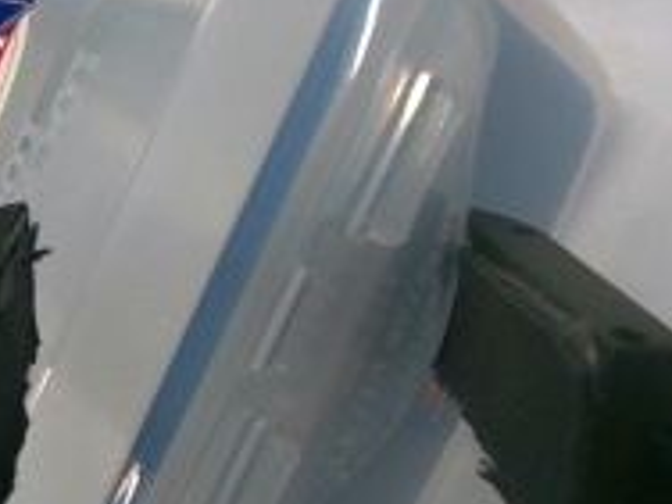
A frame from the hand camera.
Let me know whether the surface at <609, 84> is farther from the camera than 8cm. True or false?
True.

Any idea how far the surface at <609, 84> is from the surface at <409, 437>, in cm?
~7.1cm.

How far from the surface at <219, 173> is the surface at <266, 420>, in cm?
~3.0cm.

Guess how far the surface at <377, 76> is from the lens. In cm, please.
~8.2cm.

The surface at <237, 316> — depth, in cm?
~8.2cm.

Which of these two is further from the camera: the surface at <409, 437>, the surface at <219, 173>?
The surface at <409, 437>.

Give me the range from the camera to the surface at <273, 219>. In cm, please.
~8.2cm.

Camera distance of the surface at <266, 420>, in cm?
~8.6cm.

